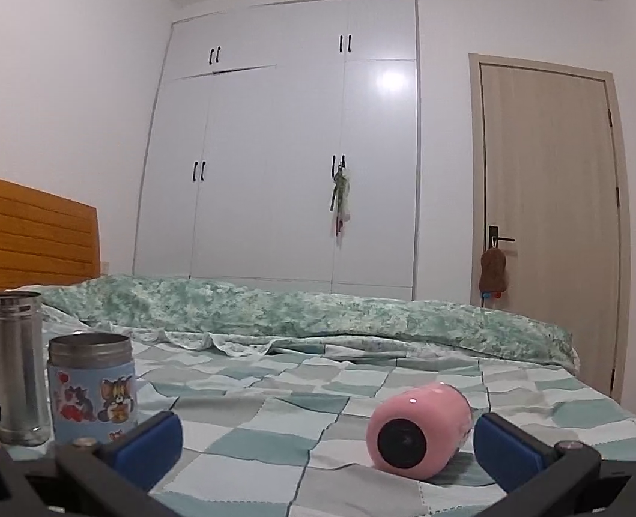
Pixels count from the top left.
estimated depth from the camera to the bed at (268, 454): 0.41 m
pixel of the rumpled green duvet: (304, 316)
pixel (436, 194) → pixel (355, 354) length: 1.52 m
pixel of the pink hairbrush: can't see any pink hairbrush
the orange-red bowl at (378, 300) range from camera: can't see any orange-red bowl
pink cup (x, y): (418, 431)
